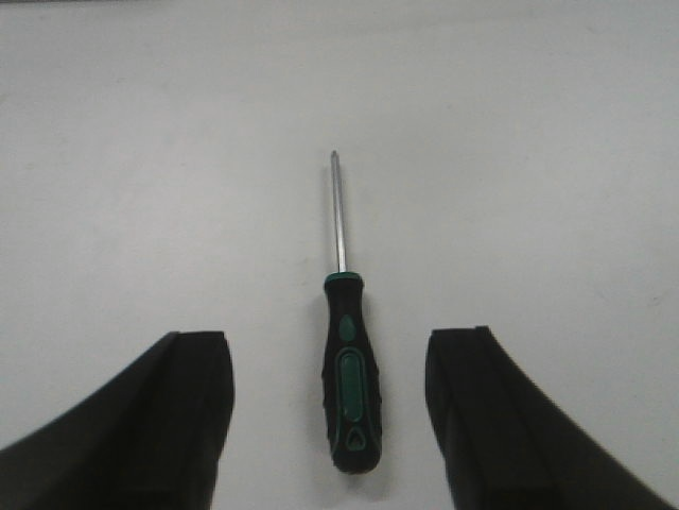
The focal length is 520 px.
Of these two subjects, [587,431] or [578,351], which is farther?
[578,351]

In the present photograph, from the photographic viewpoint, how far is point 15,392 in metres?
0.318

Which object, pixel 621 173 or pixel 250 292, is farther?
pixel 621 173

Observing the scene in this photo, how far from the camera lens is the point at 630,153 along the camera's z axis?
1.277 feet

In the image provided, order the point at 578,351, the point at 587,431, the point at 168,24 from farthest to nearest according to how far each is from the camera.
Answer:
the point at 168,24 → the point at 578,351 → the point at 587,431

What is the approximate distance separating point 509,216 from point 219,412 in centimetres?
30.8

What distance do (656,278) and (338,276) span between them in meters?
0.207

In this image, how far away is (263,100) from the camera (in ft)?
1.385

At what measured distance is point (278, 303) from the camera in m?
0.341

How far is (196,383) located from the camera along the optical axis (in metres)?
0.094

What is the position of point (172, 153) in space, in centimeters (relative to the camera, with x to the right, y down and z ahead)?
(-11.9, -6.0, 39.9)

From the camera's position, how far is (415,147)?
397 millimetres

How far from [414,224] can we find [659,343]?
0.166m

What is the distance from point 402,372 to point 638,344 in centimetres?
14.5

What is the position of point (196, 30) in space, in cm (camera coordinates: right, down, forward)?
(-11.6, -17.7, 46.1)

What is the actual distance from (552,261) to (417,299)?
9.4cm

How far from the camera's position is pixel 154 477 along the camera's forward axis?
0.074 metres

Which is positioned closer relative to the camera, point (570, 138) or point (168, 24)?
point (570, 138)

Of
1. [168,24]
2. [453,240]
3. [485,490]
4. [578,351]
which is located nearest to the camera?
[485,490]

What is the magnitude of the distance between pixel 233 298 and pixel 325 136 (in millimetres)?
145

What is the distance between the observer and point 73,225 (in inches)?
14.58

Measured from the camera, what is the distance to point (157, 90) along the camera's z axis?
429 mm

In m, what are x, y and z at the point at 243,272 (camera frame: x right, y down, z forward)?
(-0.058, 0.027, 0.351)
